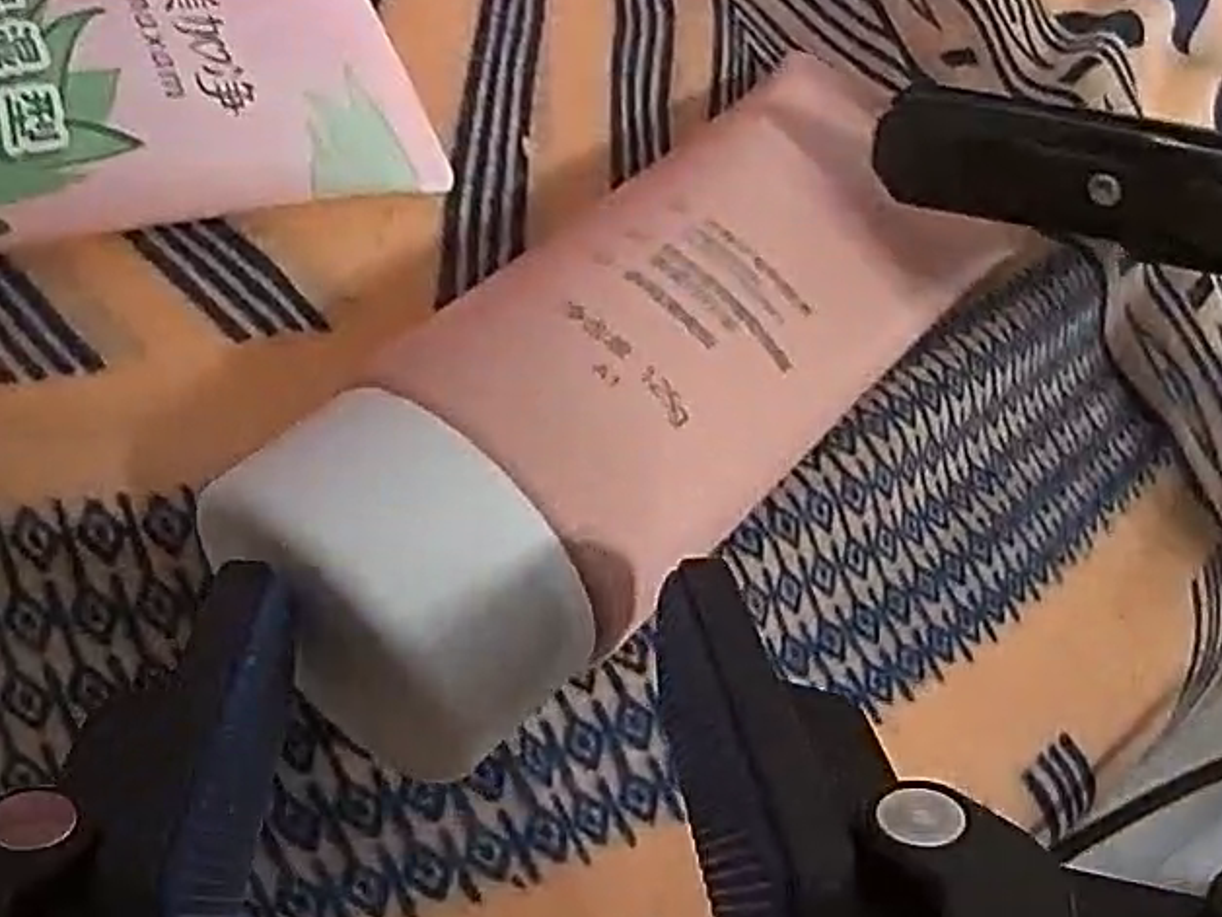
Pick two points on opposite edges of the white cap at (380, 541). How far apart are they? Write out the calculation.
Actual size ≈ 4.0 cm
Endpoints: (300, 423), (510, 734)
Apparent size = √((510 - 300)² + (734 - 423)²) = 375 px
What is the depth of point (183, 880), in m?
0.074
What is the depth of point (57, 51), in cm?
14.4
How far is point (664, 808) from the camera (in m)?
0.143
